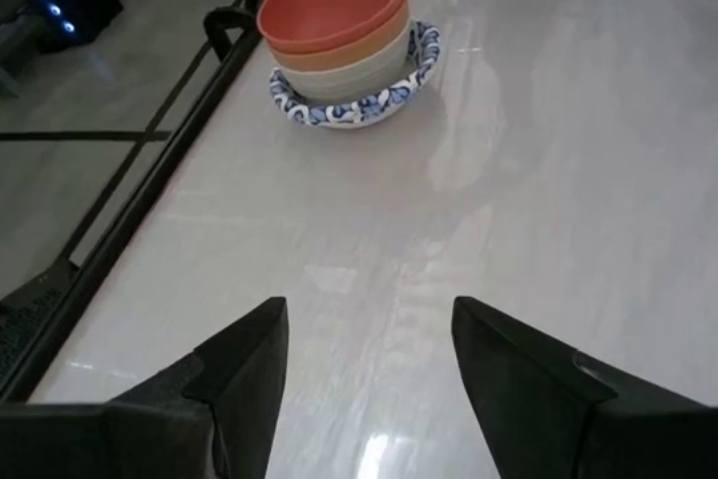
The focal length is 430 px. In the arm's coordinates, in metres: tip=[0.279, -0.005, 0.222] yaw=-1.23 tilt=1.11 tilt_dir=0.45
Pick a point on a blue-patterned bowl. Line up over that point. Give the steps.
Blue-patterned bowl: pixel (350, 115)
Where the gripper would land: below the image
Error right in the image ~ -0.023 m
Error up in the image ~ 0.353 m
Image right, in the arm's axes = (cos(yaw), sin(yaw)) = (cos(-1.23), sin(-1.23)) = (0.334, -0.942)
Image up, in the arm's axes = (-sin(yaw), cos(yaw)) = (0.942, 0.334)
Move = error right * image right + error up * image up = -0.023 * (0.334, -0.942) + 0.353 * (0.942, 0.334) = (0.325, 0.140) m
Goal = tip + move = (0.279, -0.005) + (0.325, 0.140) = (0.604, 0.135) m
Distance to move = sqrt(0.325**2 + 0.140**2) = 0.354 m
Already lined up (within 0.02 m)? 0.354 >= 0.02, so no
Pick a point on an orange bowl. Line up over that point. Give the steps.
Orange bowl: pixel (323, 60)
Where the gripper would land: below the image
Error right in the image ~ -0.039 m
Error up in the image ~ 0.366 m
Image right, in the arm's axes = (cos(yaw), sin(yaw)) = (cos(-1.23), sin(-1.23)) = (0.334, -0.942)
Image up, in the arm's axes = (-sin(yaw), cos(yaw)) = (0.942, 0.334)
Move = error right * image right + error up * image up = -0.039 * (0.334, -0.942) + 0.366 * (0.942, 0.334) = (0.332, 0.159) m
Goal = tip + move = (0.279, -0.005) + (0.332, 0.159) = (0.611, 0.154) m
Distance to move = sqrt(0.332**2 + 0.159**2) = 0.368 m
Already lined up (within 0.02 m)? 0.368 >= 0.02, so no
